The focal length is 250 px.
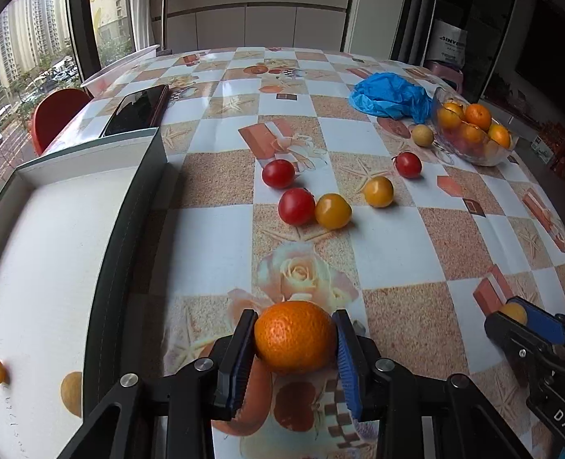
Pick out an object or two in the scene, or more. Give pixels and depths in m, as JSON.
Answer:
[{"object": "orange", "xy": [295, 337], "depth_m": 0.087}]

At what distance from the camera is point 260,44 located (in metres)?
1.227

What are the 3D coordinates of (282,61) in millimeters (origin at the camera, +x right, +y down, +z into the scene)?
(-4, -318, 402)

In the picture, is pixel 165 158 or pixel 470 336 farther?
pixel 165 158

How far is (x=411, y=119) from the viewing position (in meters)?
0.287

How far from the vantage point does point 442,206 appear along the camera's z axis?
0.613ft

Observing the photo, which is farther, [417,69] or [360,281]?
[417,69]

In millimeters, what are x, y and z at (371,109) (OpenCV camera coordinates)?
(106, -149, 273)

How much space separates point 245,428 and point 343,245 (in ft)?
0.401

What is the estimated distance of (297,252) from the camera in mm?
154

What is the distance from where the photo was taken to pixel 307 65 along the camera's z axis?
15.49 inches

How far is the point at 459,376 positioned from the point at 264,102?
309mm

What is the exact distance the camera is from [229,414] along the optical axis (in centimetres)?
5.9

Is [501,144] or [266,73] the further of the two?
[266,73]

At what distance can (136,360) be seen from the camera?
4.26 inches

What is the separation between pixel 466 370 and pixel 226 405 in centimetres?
14.1

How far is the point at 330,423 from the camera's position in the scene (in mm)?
95

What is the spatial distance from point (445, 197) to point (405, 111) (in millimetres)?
146
